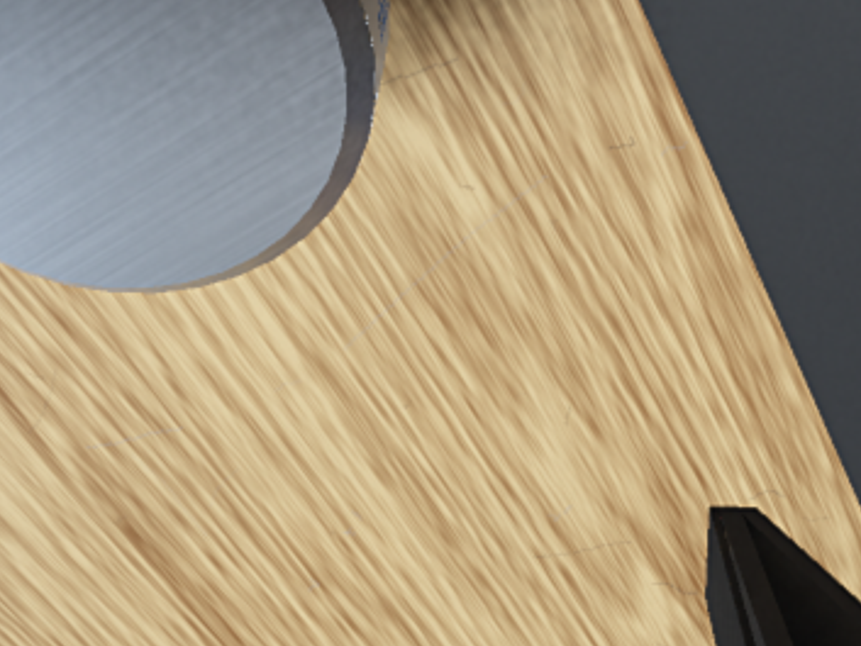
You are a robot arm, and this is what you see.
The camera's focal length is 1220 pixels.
Operator: Quick one: gripper-relative move to the can, all three components? Answer in a sentence.
Robot: Move the gripper 37mm to the left, 37mm up and 88mm forward.
Operator: How far the fingers are from the surface at (335, 69)? Tell me briefly.
Robot: Something like 97mm.
